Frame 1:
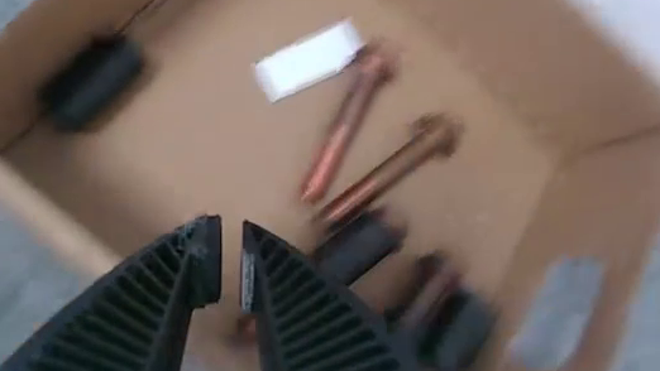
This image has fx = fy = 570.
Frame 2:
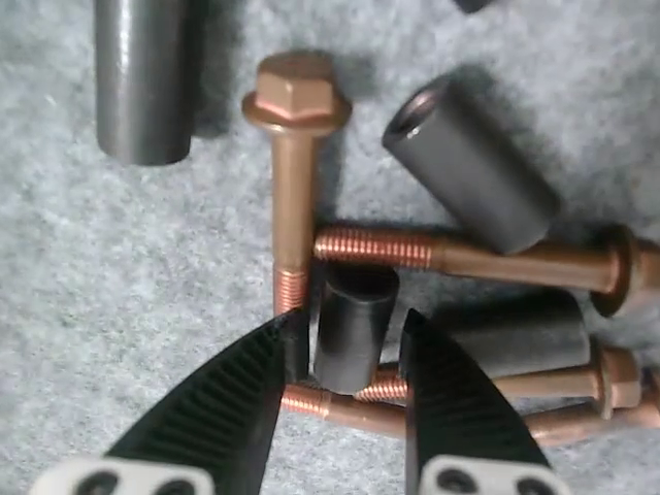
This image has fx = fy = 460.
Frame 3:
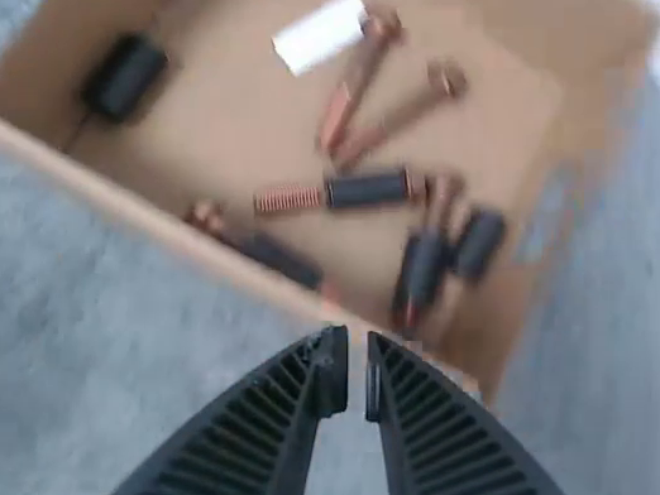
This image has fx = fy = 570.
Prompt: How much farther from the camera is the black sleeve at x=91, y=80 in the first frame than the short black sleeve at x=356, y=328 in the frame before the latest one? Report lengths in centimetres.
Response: 8.5

